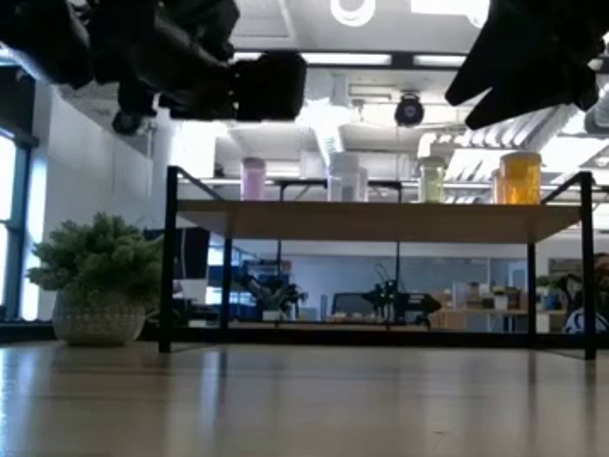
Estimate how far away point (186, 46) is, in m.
0.442
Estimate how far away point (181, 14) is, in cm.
48.9
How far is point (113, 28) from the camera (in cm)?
39.5
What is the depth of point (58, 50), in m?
0.401
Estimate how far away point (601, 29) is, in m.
0.373
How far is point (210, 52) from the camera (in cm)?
47.9
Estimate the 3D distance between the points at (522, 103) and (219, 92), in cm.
26.8
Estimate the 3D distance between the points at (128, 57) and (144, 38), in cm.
2.0
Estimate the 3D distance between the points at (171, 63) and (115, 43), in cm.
5.4
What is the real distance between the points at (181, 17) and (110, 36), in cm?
10.9
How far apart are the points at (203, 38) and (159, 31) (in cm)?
6.4
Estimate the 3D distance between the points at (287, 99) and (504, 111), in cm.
19.0
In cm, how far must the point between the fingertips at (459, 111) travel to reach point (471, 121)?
2.0
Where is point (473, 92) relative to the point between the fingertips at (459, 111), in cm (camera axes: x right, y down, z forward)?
0.5, -0.4, -3.0
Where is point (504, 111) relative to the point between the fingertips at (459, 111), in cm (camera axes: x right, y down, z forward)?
3.5, -0.2, 0.8
